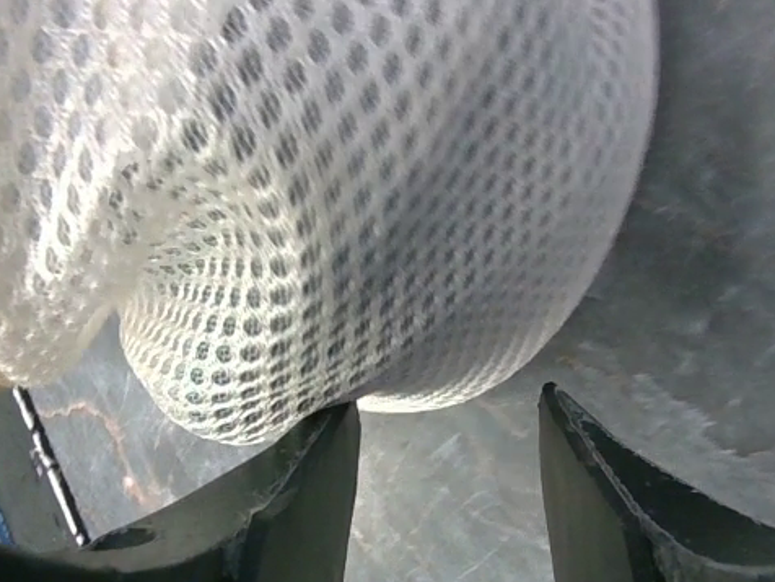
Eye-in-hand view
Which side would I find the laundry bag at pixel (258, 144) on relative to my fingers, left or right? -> Left, as far as I can tell.
